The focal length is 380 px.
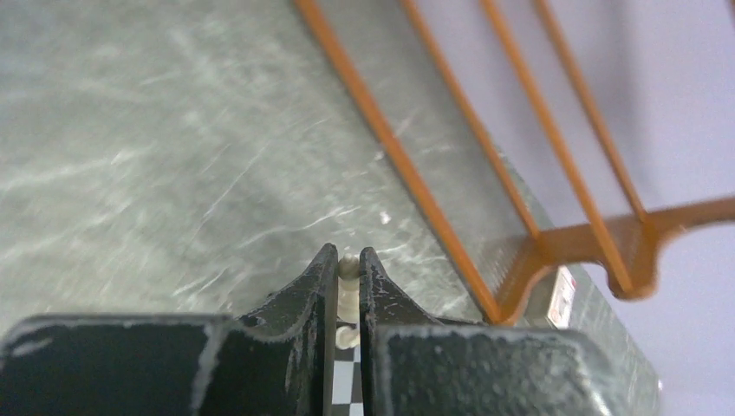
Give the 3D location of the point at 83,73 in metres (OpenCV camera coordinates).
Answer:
(-0.191, -0.092, 0.249)

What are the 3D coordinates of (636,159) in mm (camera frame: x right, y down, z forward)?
(371, -71, 509)

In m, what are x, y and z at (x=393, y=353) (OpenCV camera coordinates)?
(0.002, 0.013, 0.033)

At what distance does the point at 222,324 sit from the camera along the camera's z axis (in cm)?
3.5

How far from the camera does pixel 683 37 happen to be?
15.63 inches

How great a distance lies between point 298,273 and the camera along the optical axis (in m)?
0.32

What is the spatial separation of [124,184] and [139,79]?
8.1cm

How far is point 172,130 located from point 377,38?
0.923ft

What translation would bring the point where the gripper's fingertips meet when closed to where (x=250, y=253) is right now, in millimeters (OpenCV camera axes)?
(-86, 16, 145)

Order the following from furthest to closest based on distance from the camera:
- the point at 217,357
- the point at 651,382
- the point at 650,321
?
1. the point at 651,382
2. the point at 650,321
3. the point at 217,357

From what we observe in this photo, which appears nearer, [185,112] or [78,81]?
[78,81]

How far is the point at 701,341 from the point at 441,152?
646mm

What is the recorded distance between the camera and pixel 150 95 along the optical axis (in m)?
0.27

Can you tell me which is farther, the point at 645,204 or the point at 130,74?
the point at 645,204

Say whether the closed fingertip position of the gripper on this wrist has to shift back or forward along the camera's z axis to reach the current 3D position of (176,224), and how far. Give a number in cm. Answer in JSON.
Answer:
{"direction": "forward", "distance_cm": 11.5}

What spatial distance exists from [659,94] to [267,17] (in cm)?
45.4

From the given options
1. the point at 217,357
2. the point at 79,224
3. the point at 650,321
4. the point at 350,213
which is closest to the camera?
the point at 217,357

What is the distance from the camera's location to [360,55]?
1.406 ft

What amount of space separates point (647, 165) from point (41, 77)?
65.5cm

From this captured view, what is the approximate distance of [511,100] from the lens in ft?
1.72

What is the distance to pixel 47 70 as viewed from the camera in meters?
0.24

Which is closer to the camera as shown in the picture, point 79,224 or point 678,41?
point 79,224

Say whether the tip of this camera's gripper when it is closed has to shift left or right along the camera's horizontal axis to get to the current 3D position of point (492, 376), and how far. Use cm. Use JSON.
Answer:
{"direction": "right", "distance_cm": 1.7}

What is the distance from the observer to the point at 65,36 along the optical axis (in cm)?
24.7

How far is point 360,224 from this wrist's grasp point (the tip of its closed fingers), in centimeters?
22.3

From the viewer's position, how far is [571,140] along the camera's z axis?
1.463 ft

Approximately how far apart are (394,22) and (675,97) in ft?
1.15
